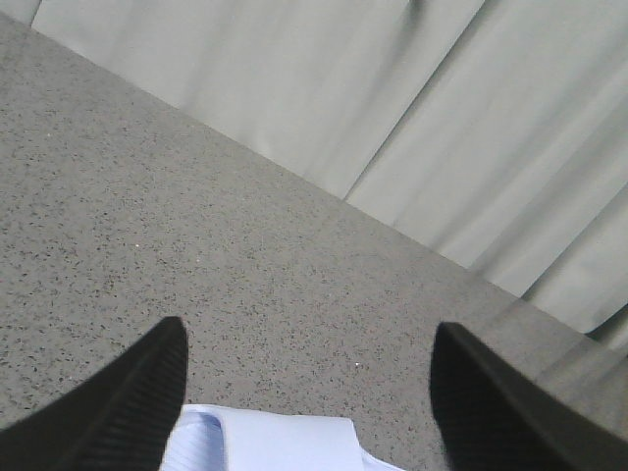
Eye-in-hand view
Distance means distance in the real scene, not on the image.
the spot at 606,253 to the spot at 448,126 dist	0.399 m
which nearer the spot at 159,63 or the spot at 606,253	the spot at 159,63
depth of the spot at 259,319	0.382 m
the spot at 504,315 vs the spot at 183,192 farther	the spot at 504,315
